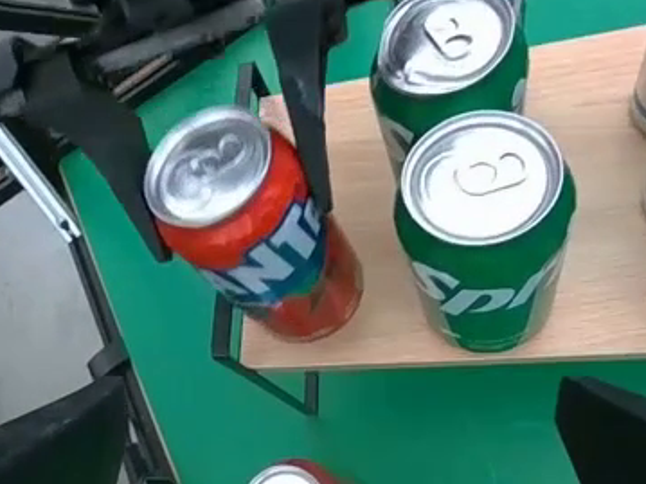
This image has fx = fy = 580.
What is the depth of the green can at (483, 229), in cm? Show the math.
Real span ~ 6.1 cm
Endpoints: (396, 209), (562, 248)
Span in the image = sqrt((562 - 396)**2 + (248 - 209)**2) = 171 px
Distance from the camera = focal length * real span / span in the image = 580 * 6.1 / 171 = 20.7 cm
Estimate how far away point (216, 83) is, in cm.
63.3
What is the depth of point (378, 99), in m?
0.24
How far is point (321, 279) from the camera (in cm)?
26.2
